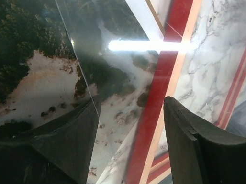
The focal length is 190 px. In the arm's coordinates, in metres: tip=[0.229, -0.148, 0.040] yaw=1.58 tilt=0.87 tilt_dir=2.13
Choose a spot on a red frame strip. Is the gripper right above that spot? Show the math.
Red frame strip: at (166, 81)
Where the gripper would land: (115, 91)
Gap right in the image ≈ 0.050 m
Gap up in the image ≈ -0.002 m
Image right, in the arm's axes = (cos(yaw), sin(yaw)) = (cos(1.58), sin(1.58)) = (-0.009, 1.000)
Image up, in the arm's axes = (-sin(yaw), cos(yaw)) = (-1.000, -0.009)
Move = gap right × image right + gap up × image up = 0.050 × (-0.009, 1.000) + (-0.002) × (-1.000, -0.009) = (0.002, 0.050) m
New position = tip + move = (0.229, -0.148) + (0.002, 0.050) = (0.231, -0.098) m
Length of the move = √(0.002² + 0.050²) = 0.050 m
Lined up (within 0.02 m)? 0.050 ≥ 0.02, so no
